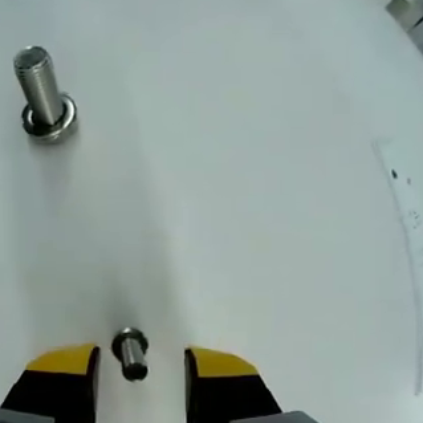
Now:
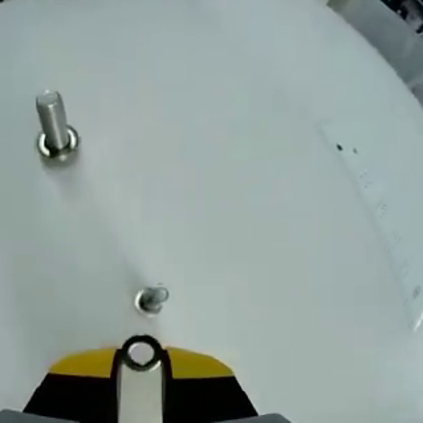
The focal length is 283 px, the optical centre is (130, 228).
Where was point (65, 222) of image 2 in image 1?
[45, 219]
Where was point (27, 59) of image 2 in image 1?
[39, 12]
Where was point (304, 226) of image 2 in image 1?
[339, 265]
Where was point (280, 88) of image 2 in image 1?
[335, 88]
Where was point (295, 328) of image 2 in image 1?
[299, 386]
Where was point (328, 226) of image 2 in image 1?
[364, 268]
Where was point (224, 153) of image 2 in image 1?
[262, 156]
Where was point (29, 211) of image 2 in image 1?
[5, 199]
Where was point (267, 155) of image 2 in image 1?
[312, 168]
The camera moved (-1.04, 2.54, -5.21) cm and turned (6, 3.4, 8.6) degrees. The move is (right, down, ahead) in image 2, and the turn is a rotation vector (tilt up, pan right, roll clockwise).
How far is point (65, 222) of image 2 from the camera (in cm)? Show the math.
Match in image 1: (45, 219)
Lens distortion: small
Without the rotation = (45, 219) rotated by (-6, -3.4, -8.6) degrees = (28, 263)
Parallax in y = 263 - 222 = 41 px
Pixels from centre = 263 - 228 = 35 px
Depth = (focal length * move down - pixels from centre * move ahead) / parallax = (283 * 2.54 - 35 * (-5.21)) / 41 = (718.82 - (-182.35)) / 41 = 901.17 / 41 = 22.0 cm
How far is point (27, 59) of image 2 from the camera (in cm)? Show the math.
Match in image 1: (39, 12)
Lens distortion: too large to triangulate
Depth by eye ~ 28.1 cm
